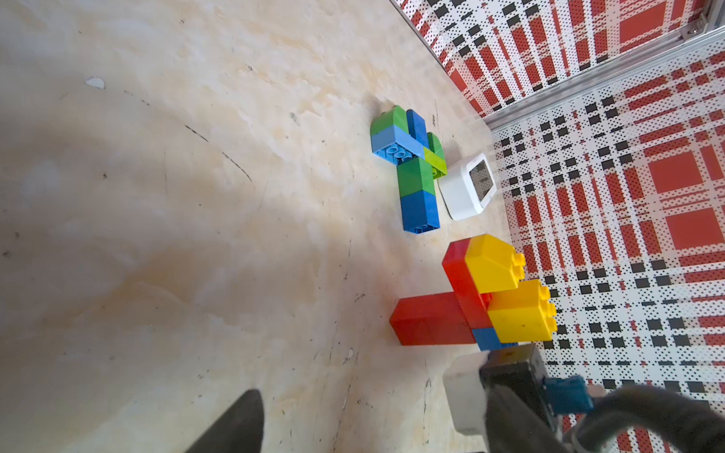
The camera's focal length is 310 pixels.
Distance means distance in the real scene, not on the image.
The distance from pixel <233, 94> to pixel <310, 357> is 182 mm.
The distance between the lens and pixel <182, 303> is 166 mm.
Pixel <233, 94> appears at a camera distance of 220 mm.
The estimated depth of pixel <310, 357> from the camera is 220 mm.
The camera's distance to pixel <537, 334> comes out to 228 mm.
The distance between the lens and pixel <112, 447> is 133 mm.
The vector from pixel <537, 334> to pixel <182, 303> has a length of 239 mm.
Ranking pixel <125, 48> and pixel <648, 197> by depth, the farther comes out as pixel <648, 197>.
